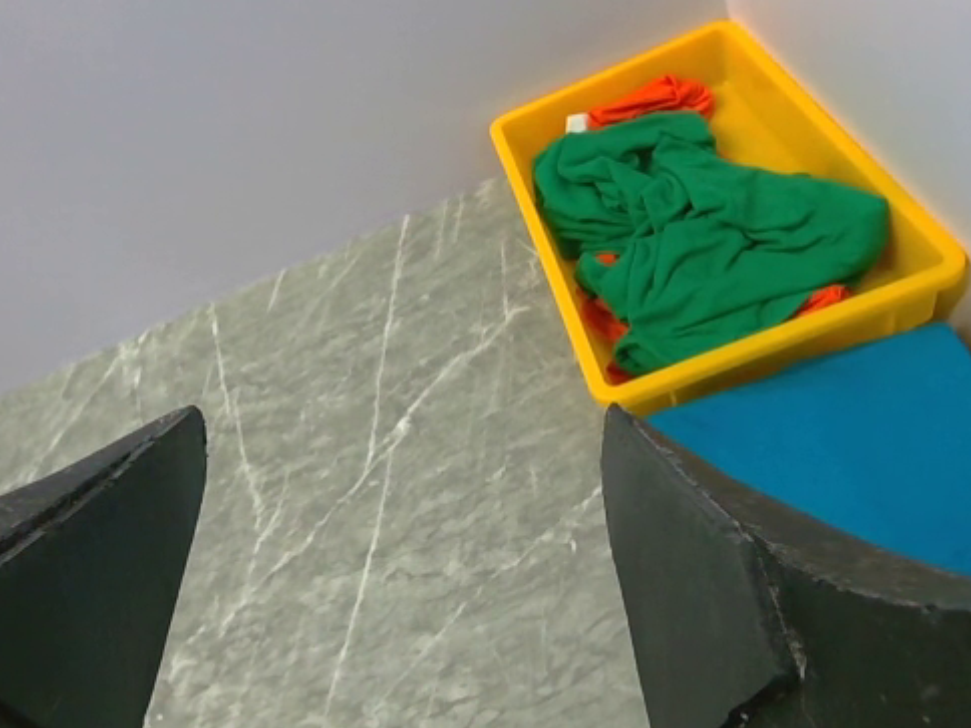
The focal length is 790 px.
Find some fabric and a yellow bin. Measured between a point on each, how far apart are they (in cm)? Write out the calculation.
Fabric: at (667, 93), depth ~ 74.8 cm
Yellow bin: at (769, 125), depth ~ 70.1 cm
Difference in the image plane ~ 8.8 cm
Depth difference = 74.8 - 70.1 = 4.7 cm
Total distance = sqrt(difference in the image plane**2 + depth difference**2) = sqrt(8.8**2 + 4.7**2) = 10.0 cm
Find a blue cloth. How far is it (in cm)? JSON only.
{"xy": [899, 440], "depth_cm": 47.2}
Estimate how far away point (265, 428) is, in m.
0.729
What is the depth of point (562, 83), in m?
0.770
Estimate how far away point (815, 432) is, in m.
0.495
